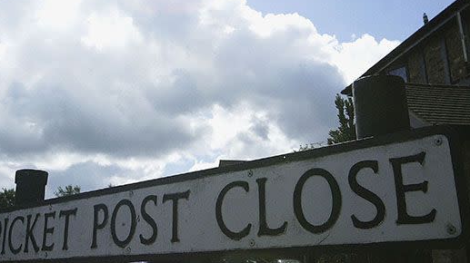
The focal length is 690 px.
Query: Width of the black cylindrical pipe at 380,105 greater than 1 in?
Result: yes
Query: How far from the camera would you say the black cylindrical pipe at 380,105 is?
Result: It's about 98.5 cm away.
